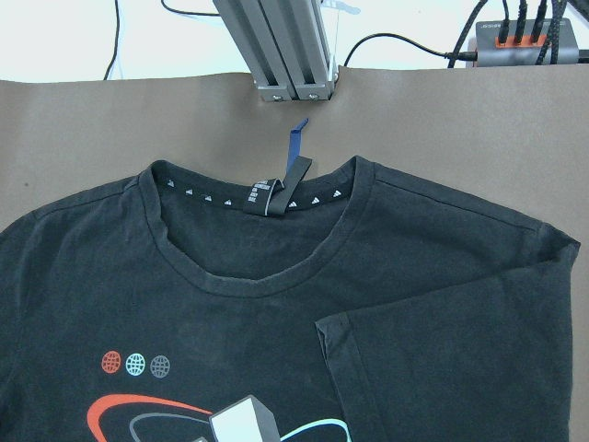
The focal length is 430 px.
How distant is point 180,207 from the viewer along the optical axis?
38.5 centimetres

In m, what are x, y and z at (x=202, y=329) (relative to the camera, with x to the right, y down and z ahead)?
(-0.078, 0.091, 0.353)

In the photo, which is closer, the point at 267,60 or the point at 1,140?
the point at 267,60

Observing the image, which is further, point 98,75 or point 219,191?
point 98,75

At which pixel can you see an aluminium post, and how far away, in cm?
[290,52], 32.0 cm

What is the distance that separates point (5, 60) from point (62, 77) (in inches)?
4.46

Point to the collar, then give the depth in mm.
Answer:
[262,286], 347 mm

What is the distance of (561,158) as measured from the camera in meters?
0.328

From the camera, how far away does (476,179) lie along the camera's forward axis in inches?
13.33

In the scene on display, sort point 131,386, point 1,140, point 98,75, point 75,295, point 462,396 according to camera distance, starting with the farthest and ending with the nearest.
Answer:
point 98,75, point 1,140, point 75,295, point 131,386, point 462,396

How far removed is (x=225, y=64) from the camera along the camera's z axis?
0.545 m

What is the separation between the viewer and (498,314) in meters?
0.303

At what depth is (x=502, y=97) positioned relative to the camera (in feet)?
1.148

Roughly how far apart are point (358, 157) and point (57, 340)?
308mm

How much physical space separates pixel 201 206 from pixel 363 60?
0.786 feet

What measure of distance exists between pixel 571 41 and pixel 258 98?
0.317 metres

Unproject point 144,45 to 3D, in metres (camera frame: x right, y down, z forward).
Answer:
(-0.206, -0.238, 0.581)

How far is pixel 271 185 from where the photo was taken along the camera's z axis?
36.1 cm

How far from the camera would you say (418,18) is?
0.467 metres
